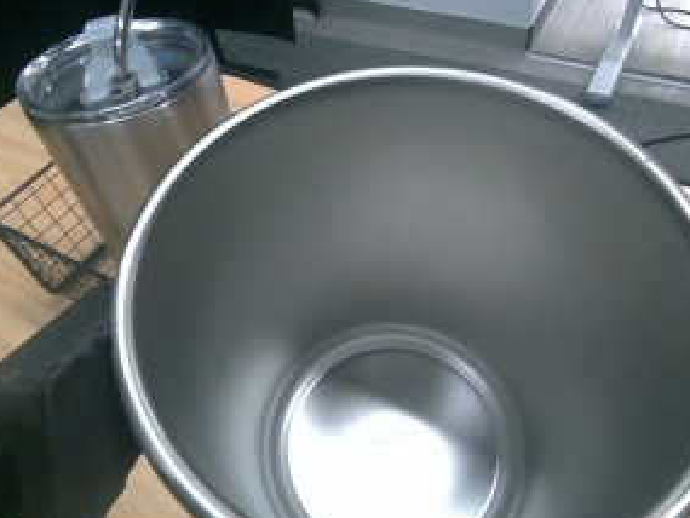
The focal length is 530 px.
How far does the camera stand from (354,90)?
0.291 ft

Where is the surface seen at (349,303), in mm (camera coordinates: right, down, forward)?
(1, 10, 112)

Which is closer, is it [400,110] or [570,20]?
[400,110]

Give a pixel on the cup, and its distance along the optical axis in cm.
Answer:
[429, 311], 11.3 cm

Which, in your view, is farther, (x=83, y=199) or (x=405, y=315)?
(x=83, y=199)

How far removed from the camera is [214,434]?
85mm

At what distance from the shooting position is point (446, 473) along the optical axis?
0.101 metres

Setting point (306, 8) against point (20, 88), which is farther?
point (306, 8)

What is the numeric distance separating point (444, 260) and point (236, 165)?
44 mm

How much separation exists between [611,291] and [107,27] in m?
0.257

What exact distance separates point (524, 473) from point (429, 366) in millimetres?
29

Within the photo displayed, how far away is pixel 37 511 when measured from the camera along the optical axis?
63mm

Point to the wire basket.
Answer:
[49, 228]

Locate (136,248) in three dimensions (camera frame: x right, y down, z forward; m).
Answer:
(-0.028, -0.001, 0.072)

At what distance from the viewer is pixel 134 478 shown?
284mm

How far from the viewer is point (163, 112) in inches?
8.81

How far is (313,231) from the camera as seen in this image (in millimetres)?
100

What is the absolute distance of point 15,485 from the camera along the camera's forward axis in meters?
0.063

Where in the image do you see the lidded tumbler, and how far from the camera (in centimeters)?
(122, 117), 21.7 centimeters

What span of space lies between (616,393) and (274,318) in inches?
2.40
